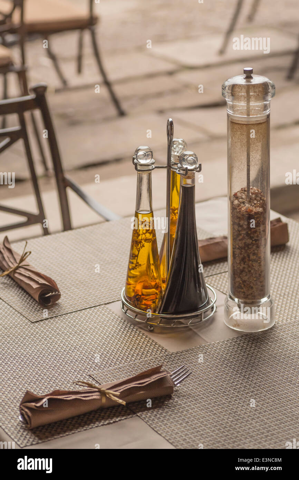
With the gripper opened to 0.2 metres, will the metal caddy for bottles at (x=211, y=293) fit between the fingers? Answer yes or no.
yes
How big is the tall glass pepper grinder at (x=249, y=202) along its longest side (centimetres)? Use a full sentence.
The estimated length of the tall glass pepper grinder at (x=249, y=202) is 32 centimetres.
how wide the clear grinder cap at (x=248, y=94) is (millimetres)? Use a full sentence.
The clear grinder cap at (x=248, y=94) has a width of 63 millimetres.
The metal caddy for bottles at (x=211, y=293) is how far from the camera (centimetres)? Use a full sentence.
The z-distance from the camera to the metal caddy for bottles at (x=211, y=293) is 138 centimetres.
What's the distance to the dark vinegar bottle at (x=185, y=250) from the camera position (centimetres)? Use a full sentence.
The z-distance from the camera to the dark vinegar bottle at (x=185, y=250) is 128 centimetres.
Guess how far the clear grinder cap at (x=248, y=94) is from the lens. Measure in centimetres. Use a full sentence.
The clear grinder cap at (x=248, y=94) sits 121 centimetres from the camera.
